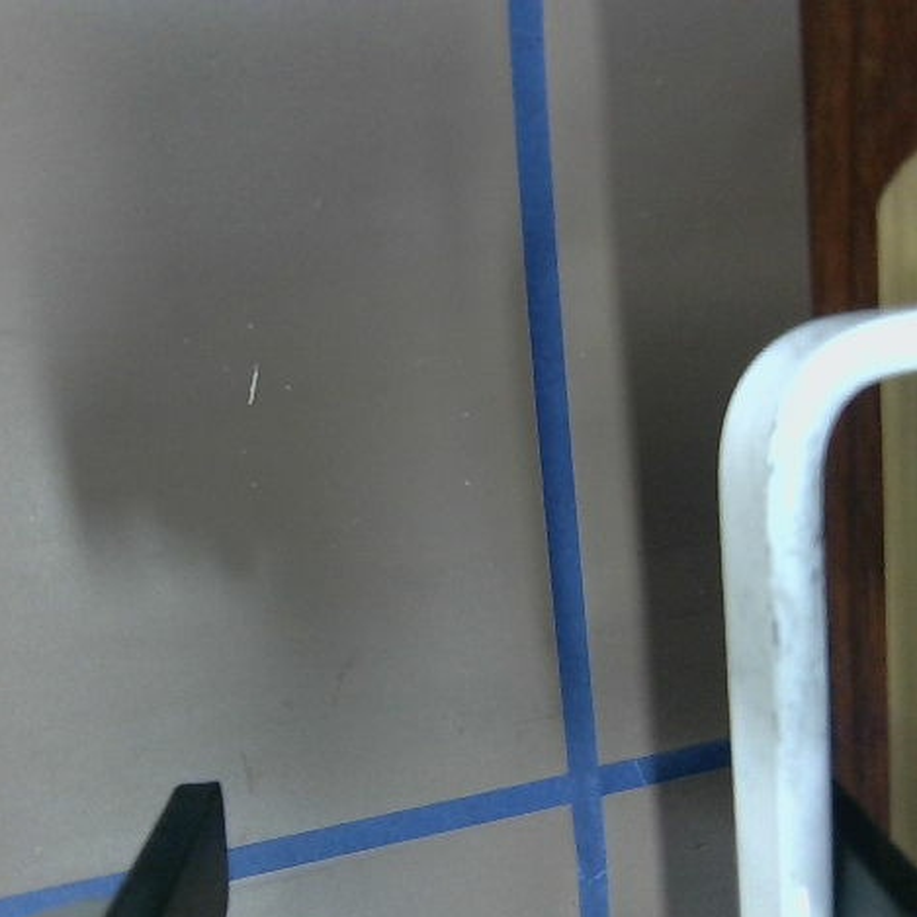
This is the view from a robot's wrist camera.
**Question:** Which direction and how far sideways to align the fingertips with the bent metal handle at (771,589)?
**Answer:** right: 3.7 centimetres

